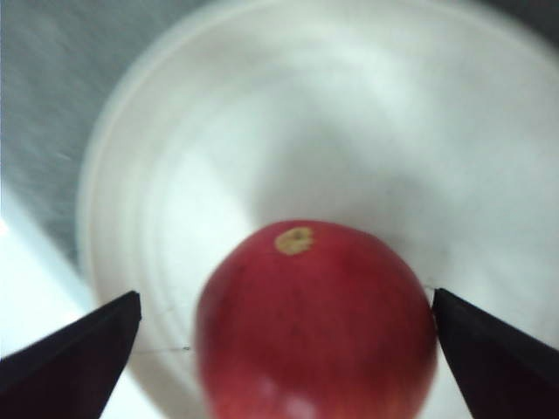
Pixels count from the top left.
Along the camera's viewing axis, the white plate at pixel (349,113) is 5.8 inches out.
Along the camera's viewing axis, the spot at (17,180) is 7.9 inches out.
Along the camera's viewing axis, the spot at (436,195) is 5.8 inches out.
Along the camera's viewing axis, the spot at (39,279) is 8.6 inches out.
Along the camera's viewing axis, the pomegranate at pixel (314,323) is 3.9 inches out.
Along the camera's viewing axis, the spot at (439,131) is 5.5 inches out.
